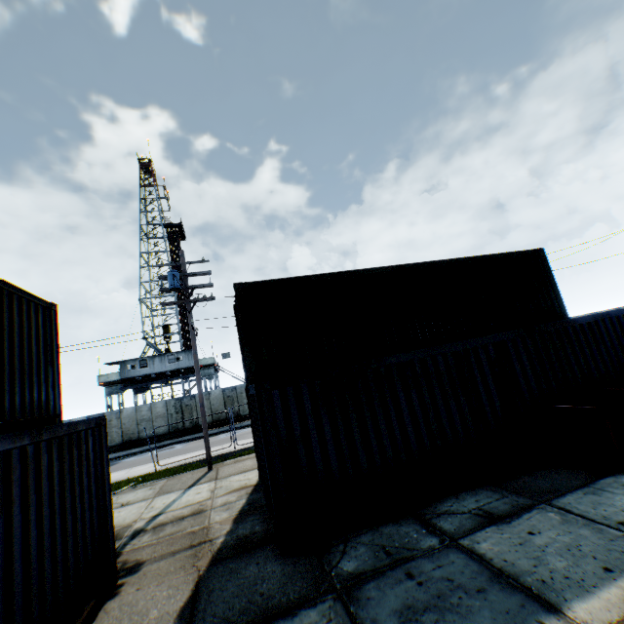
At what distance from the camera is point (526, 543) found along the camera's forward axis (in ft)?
14.8

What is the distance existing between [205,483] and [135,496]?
2.66m

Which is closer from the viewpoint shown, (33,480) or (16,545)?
(16,545)

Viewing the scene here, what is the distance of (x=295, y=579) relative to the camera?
477 cm

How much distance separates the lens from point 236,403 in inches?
1157

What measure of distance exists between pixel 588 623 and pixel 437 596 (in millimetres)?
1487

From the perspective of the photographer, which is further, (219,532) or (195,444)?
(195,444)

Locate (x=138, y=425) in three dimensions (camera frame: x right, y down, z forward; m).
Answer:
(-15.00, 9.85, 27.05)

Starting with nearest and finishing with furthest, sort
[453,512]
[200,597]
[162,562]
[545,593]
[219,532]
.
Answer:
1. [545,593]
2. [200,597]
3. [453,512]
4. [162,562]
5. [219,532]

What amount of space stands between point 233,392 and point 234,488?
67.1 feet

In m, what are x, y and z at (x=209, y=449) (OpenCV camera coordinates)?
(-4.32, 5.80, 13.12)

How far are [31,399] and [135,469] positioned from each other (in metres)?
12.6

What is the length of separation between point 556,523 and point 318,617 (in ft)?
12.6

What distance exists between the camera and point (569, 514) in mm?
4969

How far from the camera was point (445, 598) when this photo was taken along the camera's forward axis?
12.6 feet

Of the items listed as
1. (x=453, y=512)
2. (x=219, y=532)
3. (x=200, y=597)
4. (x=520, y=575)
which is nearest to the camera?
(x=520, y=575)

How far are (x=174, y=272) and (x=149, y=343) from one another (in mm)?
25405

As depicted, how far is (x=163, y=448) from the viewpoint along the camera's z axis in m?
24.3

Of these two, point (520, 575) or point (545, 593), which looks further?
point (520, 575)

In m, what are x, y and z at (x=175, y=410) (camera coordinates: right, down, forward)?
(-12.29, 8.88, 27.98)

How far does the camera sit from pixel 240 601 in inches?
179

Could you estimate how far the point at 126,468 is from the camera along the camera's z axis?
61.4 feet

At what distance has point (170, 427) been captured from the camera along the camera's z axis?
1086 inches
